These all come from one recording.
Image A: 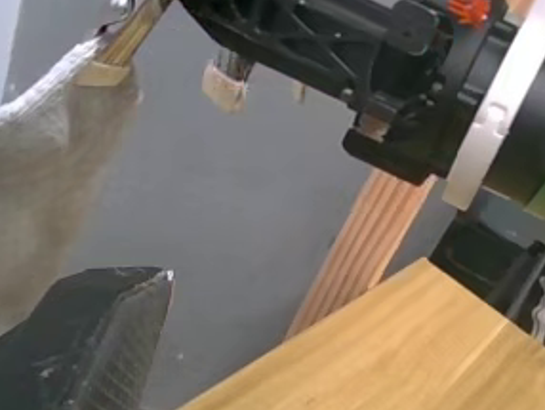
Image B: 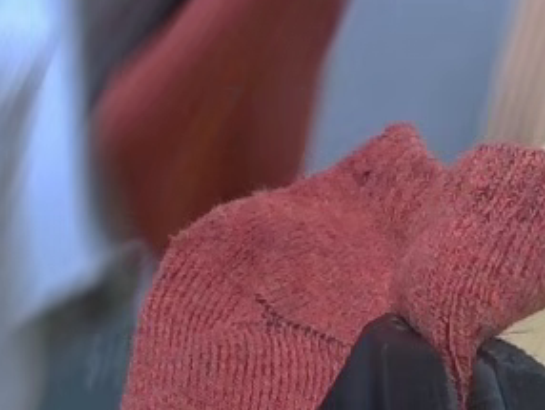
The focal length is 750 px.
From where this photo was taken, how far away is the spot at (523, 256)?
~8.8 centimetres.
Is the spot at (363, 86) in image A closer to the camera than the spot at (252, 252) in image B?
No.
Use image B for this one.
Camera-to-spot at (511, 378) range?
~7.4 centimetres.
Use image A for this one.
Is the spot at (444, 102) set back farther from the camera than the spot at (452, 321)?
No.
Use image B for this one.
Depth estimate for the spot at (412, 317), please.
~8.7 centimetres.
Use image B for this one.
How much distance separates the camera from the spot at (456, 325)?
~8.2 centimetres.
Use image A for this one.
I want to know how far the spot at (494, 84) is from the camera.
~18.7 centimetres.
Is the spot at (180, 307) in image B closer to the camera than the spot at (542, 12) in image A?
Yes.
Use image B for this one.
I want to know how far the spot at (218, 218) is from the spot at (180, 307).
~1.9 centimetres.
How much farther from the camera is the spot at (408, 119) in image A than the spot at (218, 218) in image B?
6.6 centimetres.
